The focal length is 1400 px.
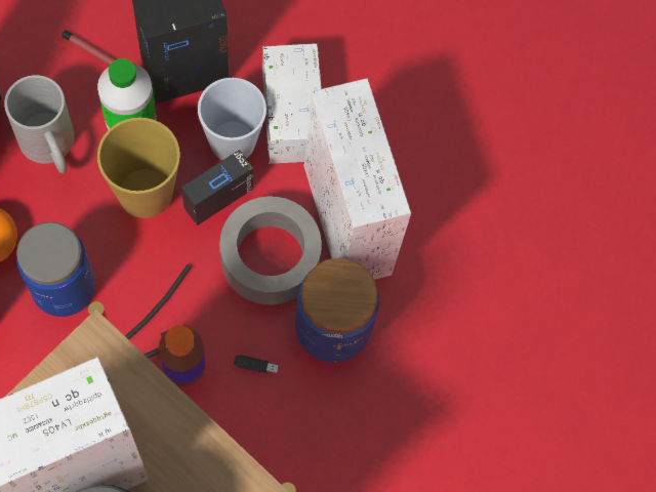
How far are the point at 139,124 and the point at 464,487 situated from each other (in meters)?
0.54

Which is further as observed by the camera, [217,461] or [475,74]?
[475,74]

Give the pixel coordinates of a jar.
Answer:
(336, 310)

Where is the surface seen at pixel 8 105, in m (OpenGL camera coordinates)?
(-0.357, 0.158, -1.558)

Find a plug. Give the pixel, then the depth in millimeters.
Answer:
(254,364), 1554 millimeters

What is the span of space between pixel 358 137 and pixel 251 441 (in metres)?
0.36

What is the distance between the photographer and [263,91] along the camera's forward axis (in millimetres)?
1675

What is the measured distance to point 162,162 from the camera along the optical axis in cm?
160.4

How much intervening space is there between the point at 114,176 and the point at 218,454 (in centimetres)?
48.5

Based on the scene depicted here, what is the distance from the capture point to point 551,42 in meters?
1.72

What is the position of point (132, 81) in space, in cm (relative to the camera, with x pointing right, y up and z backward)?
(-21.6, 18.2, -154.3)

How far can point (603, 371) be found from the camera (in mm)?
1587

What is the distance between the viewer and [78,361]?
1224 mm

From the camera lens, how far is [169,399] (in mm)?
1218

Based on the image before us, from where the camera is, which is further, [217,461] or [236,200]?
[236,200]

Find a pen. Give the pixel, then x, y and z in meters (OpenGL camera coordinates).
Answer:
(87, 47), at (-0.289, 0.238, -1.674)

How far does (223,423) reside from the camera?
1.54 m

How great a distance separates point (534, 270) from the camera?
1.62m

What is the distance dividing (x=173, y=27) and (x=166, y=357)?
14.05 inches

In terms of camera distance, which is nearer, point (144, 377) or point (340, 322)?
point (144, 377)
